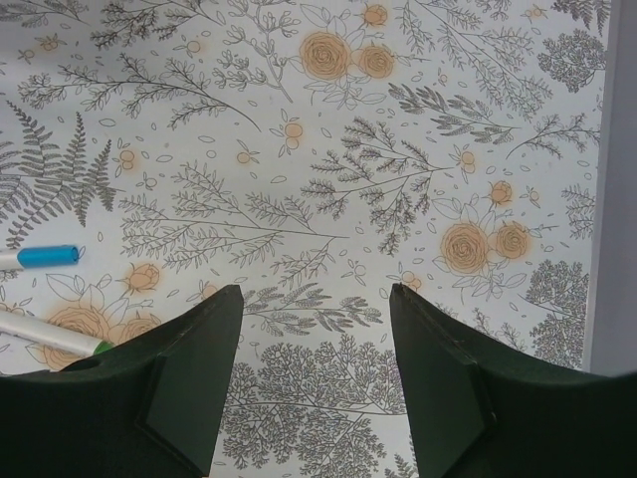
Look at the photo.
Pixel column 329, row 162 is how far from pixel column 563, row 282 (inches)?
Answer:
About 8.3 inches.
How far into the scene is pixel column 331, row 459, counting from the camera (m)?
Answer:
About 0.267 metres.
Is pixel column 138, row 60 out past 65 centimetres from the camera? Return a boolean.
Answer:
False
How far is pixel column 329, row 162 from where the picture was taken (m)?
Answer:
About 0.289 metres.
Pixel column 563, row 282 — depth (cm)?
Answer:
About 31.1 centimetres.
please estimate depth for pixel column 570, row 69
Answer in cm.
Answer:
About 33.3 centimetres.
